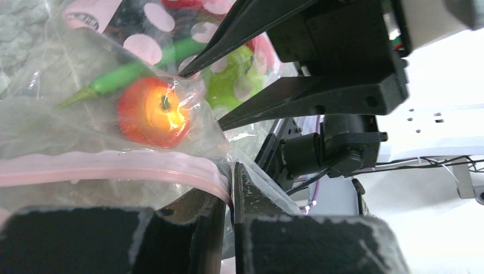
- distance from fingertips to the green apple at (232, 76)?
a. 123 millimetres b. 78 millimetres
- a.
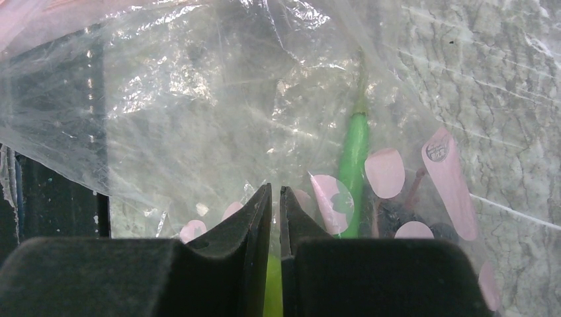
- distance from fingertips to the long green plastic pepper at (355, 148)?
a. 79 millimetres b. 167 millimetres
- a.
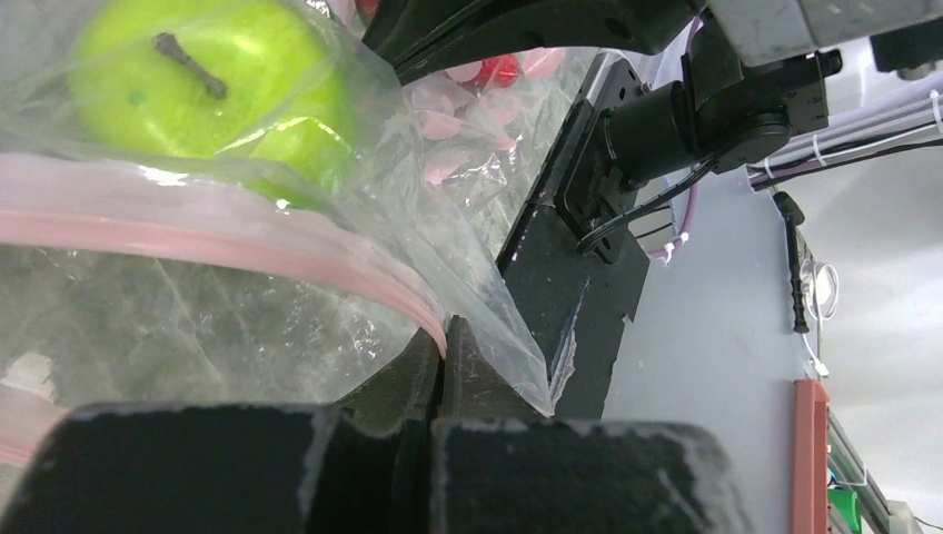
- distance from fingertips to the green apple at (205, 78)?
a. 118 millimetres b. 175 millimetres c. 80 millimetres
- a.
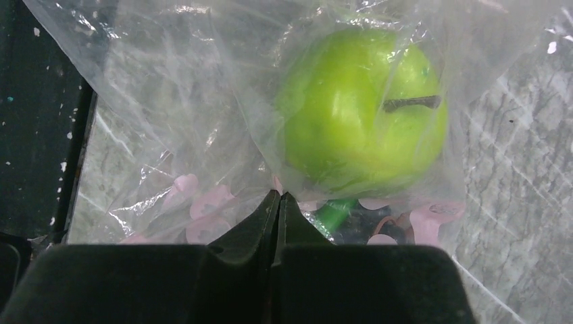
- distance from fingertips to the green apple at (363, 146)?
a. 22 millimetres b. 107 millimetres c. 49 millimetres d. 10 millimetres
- c.
